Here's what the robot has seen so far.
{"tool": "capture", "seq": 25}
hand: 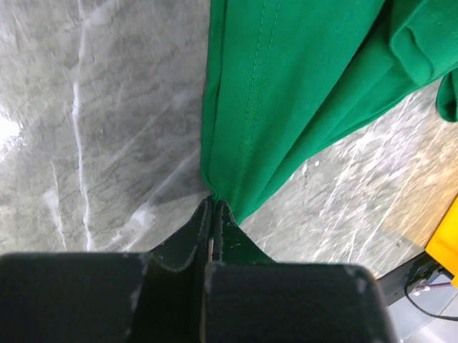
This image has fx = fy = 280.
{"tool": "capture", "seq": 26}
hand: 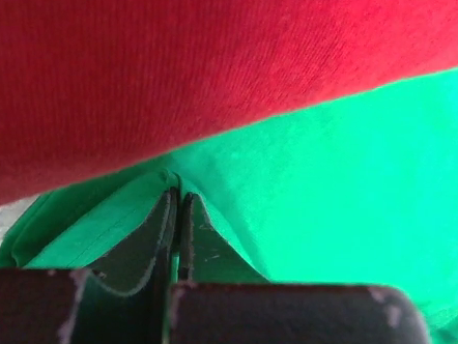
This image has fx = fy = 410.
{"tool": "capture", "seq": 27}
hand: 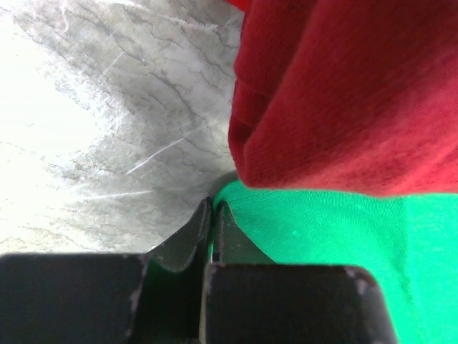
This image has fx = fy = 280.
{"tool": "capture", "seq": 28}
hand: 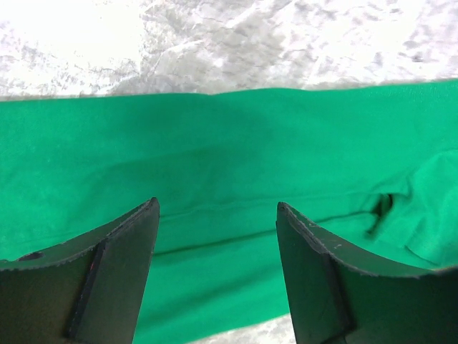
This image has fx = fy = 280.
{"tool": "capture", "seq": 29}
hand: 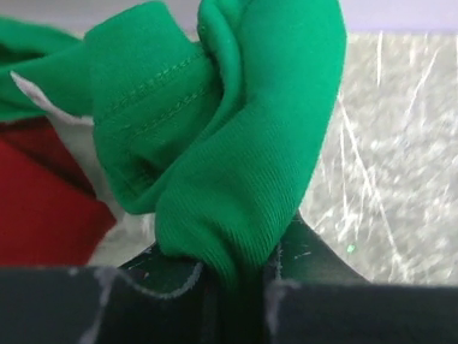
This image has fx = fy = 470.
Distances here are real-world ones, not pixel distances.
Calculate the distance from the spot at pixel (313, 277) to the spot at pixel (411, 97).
20.1 in
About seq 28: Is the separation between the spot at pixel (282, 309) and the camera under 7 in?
No
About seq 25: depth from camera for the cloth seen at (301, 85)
5.4 in
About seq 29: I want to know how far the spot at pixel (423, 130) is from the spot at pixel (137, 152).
18.7 in
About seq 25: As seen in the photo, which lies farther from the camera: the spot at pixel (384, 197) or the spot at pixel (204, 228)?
The spot at pixel (384, 197)
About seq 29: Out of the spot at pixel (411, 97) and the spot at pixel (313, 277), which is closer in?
The spot at pixel (313, 277)
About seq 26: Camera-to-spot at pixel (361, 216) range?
10.4 in
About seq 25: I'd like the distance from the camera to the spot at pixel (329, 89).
5.6 in
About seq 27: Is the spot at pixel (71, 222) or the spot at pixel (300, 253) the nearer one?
The spot at pixel (71, 222)
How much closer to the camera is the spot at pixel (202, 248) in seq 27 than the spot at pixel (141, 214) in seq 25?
2.6 in
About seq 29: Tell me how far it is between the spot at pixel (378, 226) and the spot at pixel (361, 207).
1.2 in
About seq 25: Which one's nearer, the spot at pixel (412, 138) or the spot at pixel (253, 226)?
The spot at pixel (253, 226)
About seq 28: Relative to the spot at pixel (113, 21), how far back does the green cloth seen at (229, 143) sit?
1.9 in
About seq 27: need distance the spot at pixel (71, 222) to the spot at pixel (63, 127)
1.9 in
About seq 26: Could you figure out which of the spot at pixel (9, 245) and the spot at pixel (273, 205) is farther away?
The spot at pixel (273, 205)
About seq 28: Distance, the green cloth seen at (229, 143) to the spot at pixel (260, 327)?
8.6 in
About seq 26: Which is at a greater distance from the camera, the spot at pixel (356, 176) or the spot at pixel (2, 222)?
The spot at pixel (356, 176)
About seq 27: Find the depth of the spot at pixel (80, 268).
1.3 in
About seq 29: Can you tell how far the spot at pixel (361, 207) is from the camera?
19.0 in
